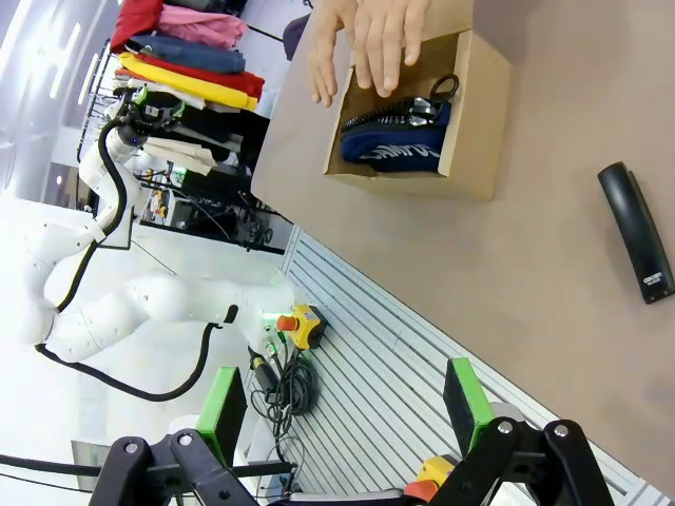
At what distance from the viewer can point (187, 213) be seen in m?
3.215

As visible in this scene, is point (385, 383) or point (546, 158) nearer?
point (546, 158)

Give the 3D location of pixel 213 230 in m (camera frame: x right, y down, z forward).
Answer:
(-1.115, -0.263, 3.288)

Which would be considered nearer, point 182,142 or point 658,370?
point 658,370

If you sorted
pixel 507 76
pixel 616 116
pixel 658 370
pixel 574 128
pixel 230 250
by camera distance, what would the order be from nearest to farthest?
1. pixel 658 370
2. pixel 616 116
3. pixel 574 128
4. pixel 507 76
5. pixel 230 250

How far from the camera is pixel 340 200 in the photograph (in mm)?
658

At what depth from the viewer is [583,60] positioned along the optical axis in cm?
31.4

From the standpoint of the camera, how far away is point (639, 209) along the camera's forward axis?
23.6 cm

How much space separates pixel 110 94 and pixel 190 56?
509 millimetres

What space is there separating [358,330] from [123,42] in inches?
71.82

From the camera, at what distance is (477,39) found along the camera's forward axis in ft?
1.168

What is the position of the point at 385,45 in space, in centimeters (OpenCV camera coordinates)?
(4.6, -21.0, 33.3)

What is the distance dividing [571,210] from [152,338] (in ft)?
5.817

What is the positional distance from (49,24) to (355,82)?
172.55 inches

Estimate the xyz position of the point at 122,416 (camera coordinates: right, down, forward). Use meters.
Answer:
(-1.239, 0.905, 1.824)

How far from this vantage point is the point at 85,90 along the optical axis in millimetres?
4513

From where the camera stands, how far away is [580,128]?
1.051 ft

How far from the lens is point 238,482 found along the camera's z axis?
7.7 cm

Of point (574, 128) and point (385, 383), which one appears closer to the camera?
point (574, 128)

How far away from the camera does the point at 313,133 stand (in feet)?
2.557

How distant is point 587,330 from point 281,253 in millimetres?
1132

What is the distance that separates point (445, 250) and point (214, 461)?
1.343 feet

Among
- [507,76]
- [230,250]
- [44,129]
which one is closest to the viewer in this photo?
[507,76]
